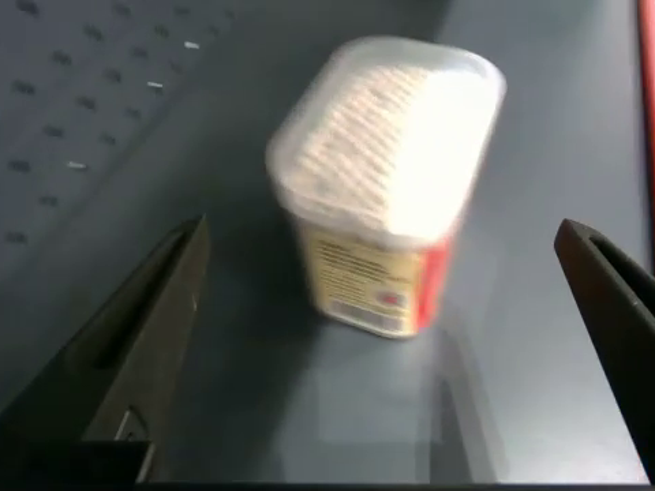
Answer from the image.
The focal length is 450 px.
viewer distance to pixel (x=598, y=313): 100 millimeters
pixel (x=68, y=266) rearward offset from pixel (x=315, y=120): 92 millimeters
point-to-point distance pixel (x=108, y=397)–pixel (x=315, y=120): 101 millimeters
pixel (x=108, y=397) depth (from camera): 73 millimeters
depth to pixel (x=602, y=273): 99 millimeters
